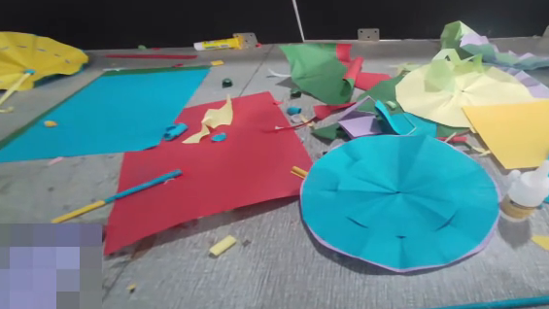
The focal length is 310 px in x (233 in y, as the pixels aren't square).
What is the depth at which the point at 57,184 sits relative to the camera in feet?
1.533

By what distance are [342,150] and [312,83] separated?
0.239 metres

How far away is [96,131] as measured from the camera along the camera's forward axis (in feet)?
1.813

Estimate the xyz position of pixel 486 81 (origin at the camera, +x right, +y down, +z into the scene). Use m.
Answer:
(0.329, -0.154, 0.419)

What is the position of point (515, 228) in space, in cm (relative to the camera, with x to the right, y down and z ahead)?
(22.0, 9.4, 24.9)

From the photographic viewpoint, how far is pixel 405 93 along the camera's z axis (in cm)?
44.9

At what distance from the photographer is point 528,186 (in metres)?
0.214

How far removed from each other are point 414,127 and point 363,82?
0.183 metres

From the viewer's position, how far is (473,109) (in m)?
0.381

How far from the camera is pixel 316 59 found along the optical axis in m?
0.565

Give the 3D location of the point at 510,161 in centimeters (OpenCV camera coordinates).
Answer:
(26.2, 1.3, 30.0)

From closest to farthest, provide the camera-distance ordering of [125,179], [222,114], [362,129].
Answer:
[362,129] → [125,179] → [222,114]

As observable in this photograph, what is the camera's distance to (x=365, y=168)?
333 mm

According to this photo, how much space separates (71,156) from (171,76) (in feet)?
0.908

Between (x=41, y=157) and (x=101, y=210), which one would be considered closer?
(x=101, y=210)

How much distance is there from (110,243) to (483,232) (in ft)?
1.144

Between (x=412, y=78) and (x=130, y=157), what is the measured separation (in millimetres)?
432

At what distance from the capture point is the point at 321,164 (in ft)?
1.139

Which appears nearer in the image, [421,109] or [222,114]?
[421,109]

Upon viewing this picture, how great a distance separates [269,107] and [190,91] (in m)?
0.174

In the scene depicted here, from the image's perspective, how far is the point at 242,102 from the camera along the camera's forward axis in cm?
54.4

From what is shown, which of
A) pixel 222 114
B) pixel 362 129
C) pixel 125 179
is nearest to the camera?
pixel 362 129
